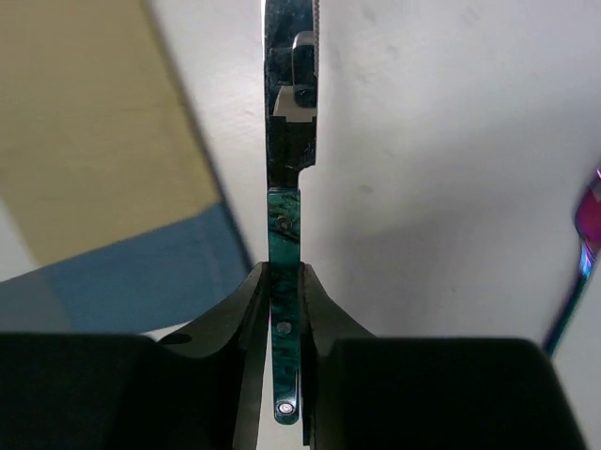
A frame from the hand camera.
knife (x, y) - (285, 216)
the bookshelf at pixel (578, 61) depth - Not in frame
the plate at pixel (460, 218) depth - Plate not found
